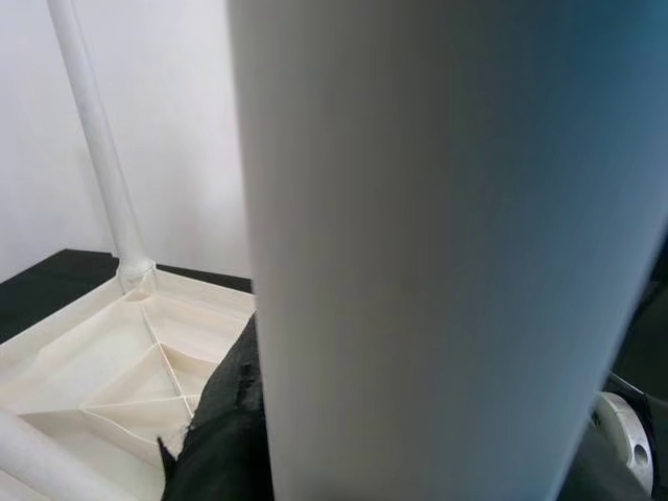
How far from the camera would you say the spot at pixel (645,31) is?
0.04 m.
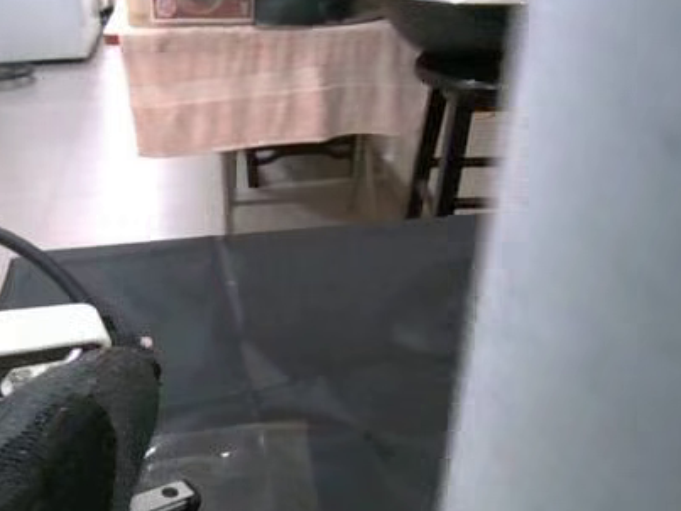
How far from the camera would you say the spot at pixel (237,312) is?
0.48 m.
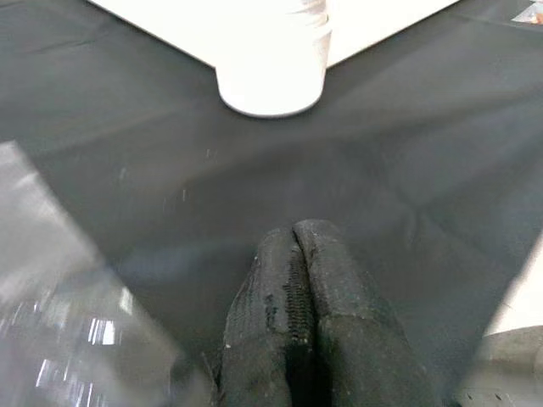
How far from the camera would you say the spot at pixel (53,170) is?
0.15 m.
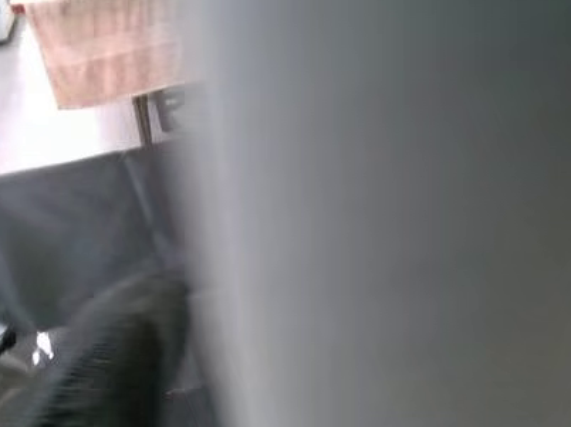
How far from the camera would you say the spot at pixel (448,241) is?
0.06 m.
